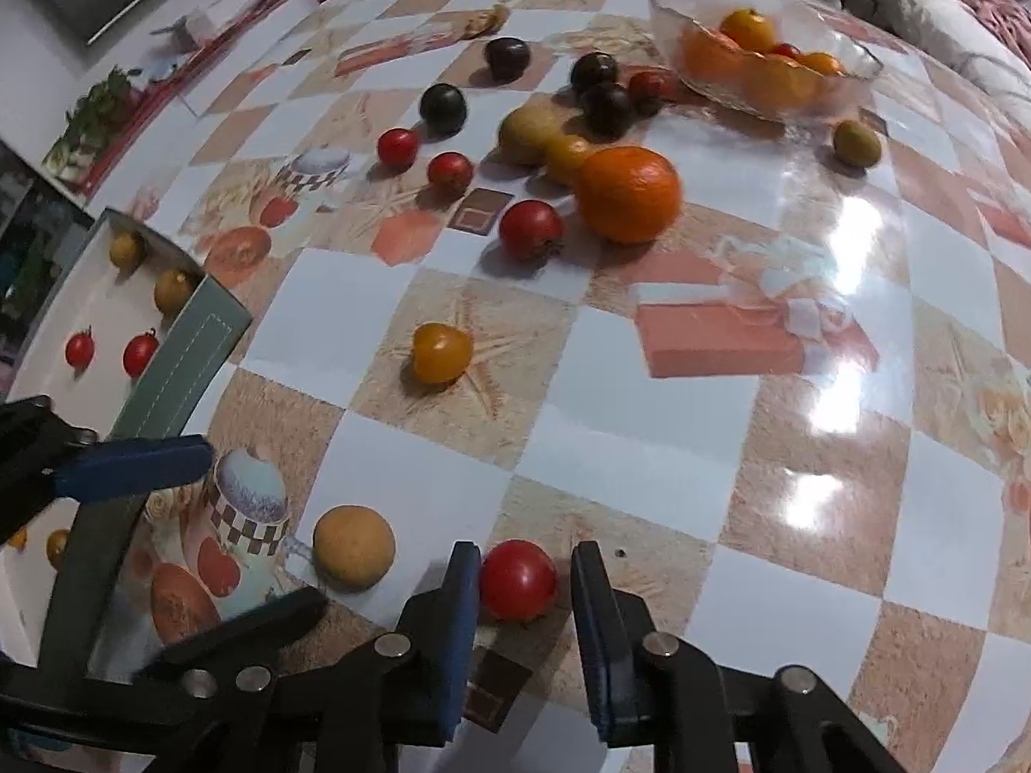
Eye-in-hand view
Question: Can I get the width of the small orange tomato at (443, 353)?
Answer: about 1.9 cm

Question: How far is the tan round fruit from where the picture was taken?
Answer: about 12.6 cm

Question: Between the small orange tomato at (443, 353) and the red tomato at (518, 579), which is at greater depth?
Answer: the small orange tomato

